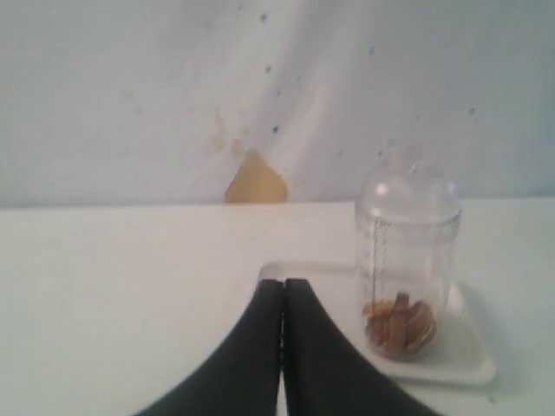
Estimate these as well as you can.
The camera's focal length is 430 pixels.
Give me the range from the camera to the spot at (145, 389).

0.381 m

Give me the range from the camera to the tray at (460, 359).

0.405 m

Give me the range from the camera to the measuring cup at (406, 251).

0.365 m

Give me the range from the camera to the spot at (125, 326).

0.461 m

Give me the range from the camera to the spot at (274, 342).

0.083 m

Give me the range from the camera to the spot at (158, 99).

0.719 m

